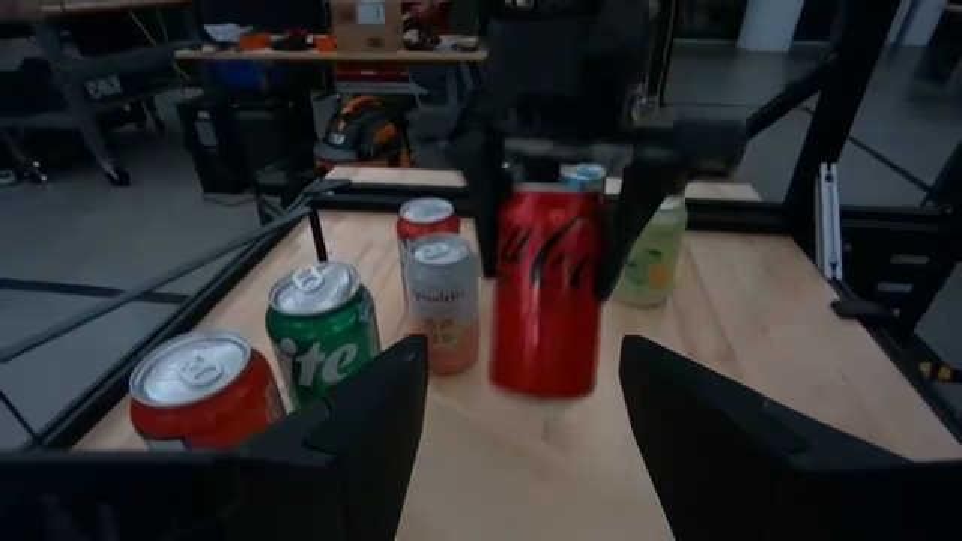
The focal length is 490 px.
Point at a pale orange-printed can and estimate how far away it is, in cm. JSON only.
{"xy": [442, 272], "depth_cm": 41.2}
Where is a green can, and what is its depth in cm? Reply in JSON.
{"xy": [322, 317], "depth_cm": 28.6}
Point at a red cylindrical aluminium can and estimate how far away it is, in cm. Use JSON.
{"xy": [552, 215], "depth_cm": 25.7}
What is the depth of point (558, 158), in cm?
27.5
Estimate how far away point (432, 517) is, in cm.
30.9
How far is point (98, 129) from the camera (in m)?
3.419
